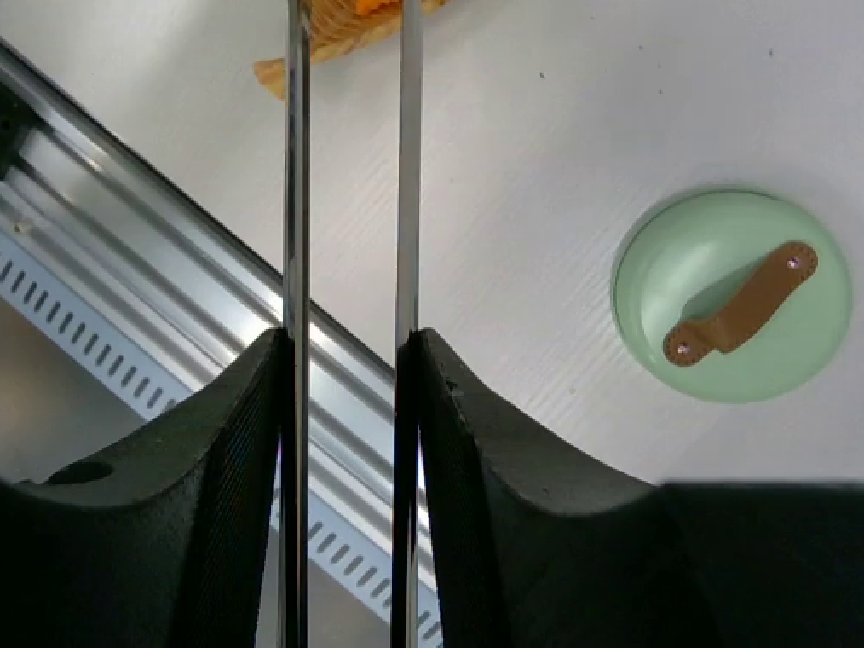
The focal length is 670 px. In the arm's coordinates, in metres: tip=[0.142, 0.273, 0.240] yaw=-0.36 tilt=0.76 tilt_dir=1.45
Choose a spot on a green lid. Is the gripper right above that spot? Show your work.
Green lid: at (689, 263)
Spot straight below the gripper: (443, 223)
Gap right in the image: about 0.122 m
Gap up in the image: about -0.013 m
Image right, in the arm's axes = (cos(yaw), sin(yaw)) = (cos(-0.36), sin(-0.36)) = (0.936, -0.352)
Image up, in the arm's axes = (-sin(yaw), cos(yaw)) = (0.352, 0.936)
Move = gap right * image right + gap up * image up = 0.122 * (0.936, -0.352) + (-0.013) * (0.352, 0.936) = (0.110, -0.055) m
Goal = tip + move = (0.142, 0.273) + (0.110, -0.055) = (0.252, 0.218) m
Length of the move = sqrt(0.110^2 + (-0.055)^2) = 0.123 m
Lined up (within 0.02 m)? 0.123 >= 0.02, so no
